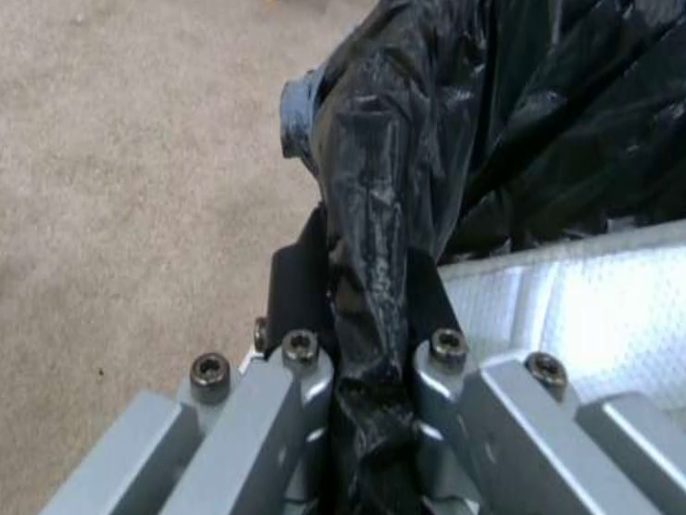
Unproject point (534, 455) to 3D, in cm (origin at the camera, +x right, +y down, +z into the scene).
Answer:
(3.0, 2.4, 7.5)

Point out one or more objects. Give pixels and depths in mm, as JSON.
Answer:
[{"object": "black bag", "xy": [507, 94], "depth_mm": 168}]

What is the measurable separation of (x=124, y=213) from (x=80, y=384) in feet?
0.689

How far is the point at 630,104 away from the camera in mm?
184

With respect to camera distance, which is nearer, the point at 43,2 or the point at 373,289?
the point at 373,289

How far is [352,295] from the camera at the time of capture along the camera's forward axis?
0.104 meters

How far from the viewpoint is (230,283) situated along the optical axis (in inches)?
23.60

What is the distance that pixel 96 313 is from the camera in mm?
511

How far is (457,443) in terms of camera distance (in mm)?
94

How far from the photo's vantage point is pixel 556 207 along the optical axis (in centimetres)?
20.9

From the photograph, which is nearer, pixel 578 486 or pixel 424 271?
pixel 578 486

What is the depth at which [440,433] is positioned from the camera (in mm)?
96

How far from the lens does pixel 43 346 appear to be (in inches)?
18.47

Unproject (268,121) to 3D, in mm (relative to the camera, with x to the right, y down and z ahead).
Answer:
(-141, -191, 833)

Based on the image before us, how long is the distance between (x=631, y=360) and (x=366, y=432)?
16.3 cm

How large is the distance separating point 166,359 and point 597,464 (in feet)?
1.656

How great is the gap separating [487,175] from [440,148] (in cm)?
5.0
